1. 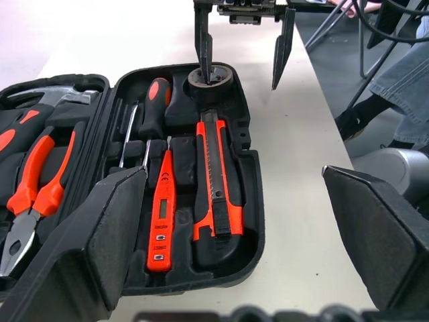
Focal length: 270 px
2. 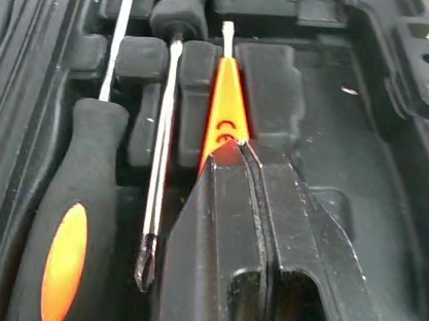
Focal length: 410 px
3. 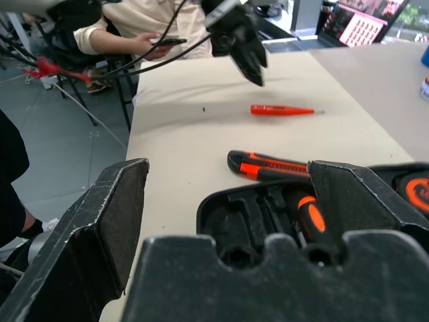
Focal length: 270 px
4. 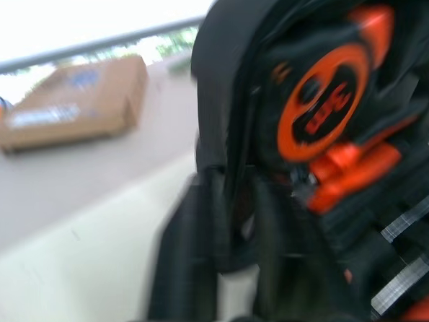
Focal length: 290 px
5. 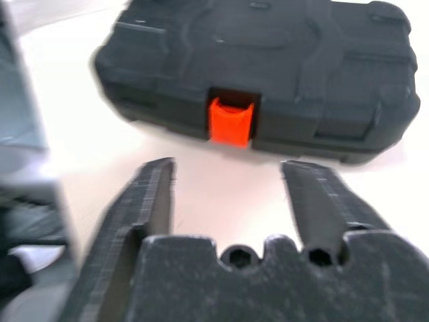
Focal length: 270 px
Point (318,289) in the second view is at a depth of 5.9 centimeters.
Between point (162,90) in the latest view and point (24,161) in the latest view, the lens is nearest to point (162,90) in the latest view.
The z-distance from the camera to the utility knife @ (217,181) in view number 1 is 21.3 centimeters.
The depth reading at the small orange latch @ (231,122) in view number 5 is 16.4 centimeters.
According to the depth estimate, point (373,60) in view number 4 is 10.1 centimeters from the camera.
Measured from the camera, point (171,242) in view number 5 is 5.8 centimeters away.
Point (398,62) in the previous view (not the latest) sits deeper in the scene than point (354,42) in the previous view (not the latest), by 2.7 centimeters.
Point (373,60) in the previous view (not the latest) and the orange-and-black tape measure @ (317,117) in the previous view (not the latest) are 2.9 centimeters apart.
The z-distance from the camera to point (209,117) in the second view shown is 13.1 centimeters.
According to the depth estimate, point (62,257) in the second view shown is 10.1 centimeters from the camera.
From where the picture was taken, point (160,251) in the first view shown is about 18.1 centimeters away.
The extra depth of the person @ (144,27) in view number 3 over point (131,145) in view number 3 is 56.3 centimeters.
